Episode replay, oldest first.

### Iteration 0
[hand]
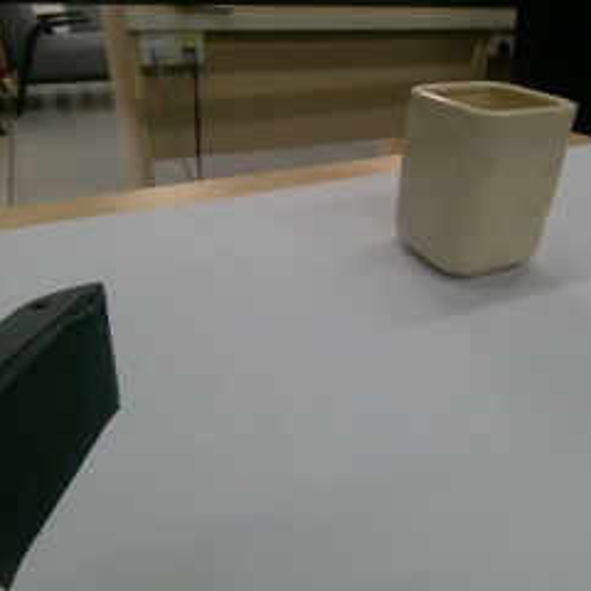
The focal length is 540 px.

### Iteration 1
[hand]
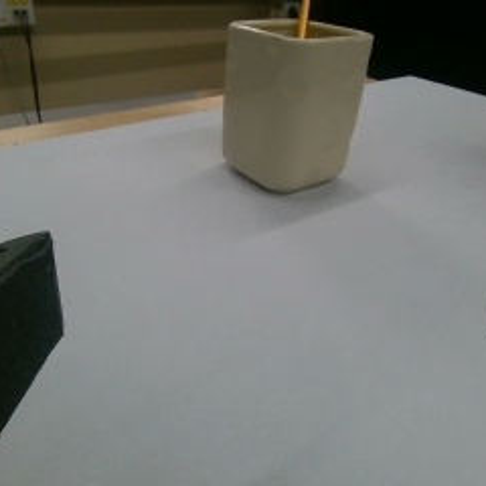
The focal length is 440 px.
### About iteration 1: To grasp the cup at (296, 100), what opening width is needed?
9.5 cm

